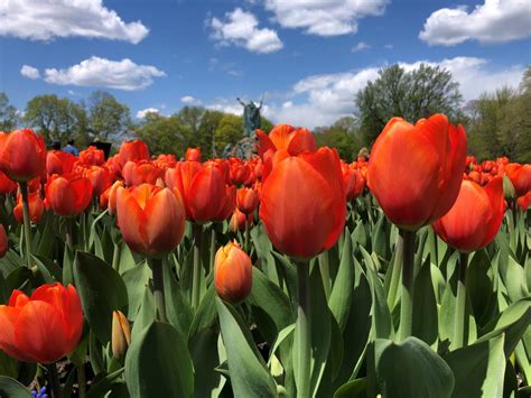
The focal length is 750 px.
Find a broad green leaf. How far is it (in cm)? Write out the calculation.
Location: (99, 293)
Edge pixels: (89, 253), (109, 340)
Span in the image = √((109 − 89)² + (340 − 253)²) = 89 px
Actual span ≈ 7.7 cm
Depth = focal length × actual span / span in the image = 750 × 7.7 / 89 = 64.9 cm
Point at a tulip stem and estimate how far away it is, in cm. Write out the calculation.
Location: (407, 286)
Edge pixels: (404, 339), (409, 231)
Span in the image = √((409 − 404)² + (339 − 231)²) = 108 px
Actual span ≈ 7.2 cm
Depth = focal length × actual span / span in the image = 750 × 7.2 / 108 = 50.0 cm
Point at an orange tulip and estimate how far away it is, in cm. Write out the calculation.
Location: (417, 169)
Edge pixels: (398, 225), (437, 114)
Span in the image = √((437 − 398)² + (225 − 114)²) = 118 px
Actual span ≈ 7.5 cm
Depth = focal length × actual span / span in the image = 750 × 7.5 / 118 = 47.7 cm
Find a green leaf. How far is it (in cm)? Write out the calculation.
Location: (343, 286)
Edge pixels: (339, 327), (348, 234)
Span in the image = √((348 − 339)² + (327 − 234)²) = 93 px
Actual span ≈ 7.5 cm
Depth = focal length × actual span / span in the image = 750 × 7.5 / 93 = 60.5 cm
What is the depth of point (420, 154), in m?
0.475
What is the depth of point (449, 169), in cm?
48.3
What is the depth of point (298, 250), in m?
0.486
